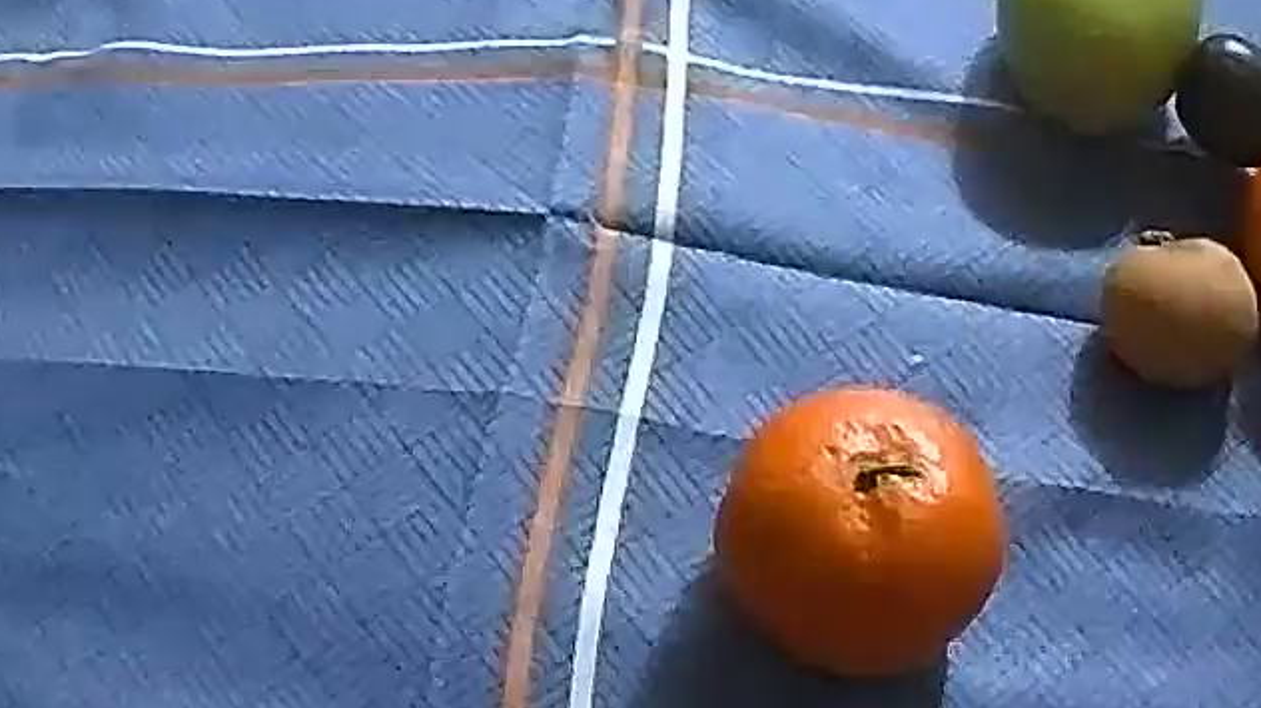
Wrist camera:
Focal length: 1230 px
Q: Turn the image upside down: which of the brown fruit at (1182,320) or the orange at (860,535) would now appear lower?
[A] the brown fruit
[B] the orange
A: [A]
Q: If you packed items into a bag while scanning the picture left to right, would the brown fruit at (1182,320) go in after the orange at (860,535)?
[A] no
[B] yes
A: [B]
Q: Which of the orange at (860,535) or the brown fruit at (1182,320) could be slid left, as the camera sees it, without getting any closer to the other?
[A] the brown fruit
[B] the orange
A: [B]
